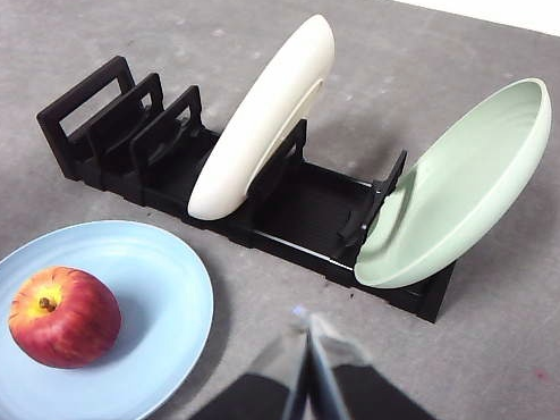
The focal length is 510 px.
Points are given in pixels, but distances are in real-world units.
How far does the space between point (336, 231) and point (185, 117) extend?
0.208 metres

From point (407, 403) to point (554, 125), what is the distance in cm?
59.3

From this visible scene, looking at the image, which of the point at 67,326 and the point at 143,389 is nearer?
the point at 67,326

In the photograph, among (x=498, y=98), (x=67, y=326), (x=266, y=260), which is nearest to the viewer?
(x=67, y=326)

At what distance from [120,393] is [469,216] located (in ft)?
0.911

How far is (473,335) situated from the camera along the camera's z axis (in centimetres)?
40.8

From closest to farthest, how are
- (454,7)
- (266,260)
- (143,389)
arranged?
(143,389)
(266,260)
(454,7)

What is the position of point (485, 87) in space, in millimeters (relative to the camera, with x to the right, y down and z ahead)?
(258, -153, 634)

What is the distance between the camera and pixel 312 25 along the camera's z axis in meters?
0.366

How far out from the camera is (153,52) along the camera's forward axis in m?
0.705

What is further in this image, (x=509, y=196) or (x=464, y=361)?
(x=464, y=361)

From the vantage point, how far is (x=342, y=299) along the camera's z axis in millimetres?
438

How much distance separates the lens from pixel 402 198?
481 mm

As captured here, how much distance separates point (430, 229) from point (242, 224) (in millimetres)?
165

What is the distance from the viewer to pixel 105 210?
515 millimetres

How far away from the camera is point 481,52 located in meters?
0.687

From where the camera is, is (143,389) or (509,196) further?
(143,389)

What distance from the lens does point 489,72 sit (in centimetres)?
65.7

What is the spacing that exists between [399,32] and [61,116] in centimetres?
46.8

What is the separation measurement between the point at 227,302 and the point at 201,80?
0.333 m

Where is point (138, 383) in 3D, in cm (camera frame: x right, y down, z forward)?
(-10.5, 13.0, 38.7)

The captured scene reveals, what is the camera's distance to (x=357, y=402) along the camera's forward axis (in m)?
0.085

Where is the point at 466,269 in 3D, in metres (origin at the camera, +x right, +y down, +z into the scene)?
(0.169, 0.054, 0.453)
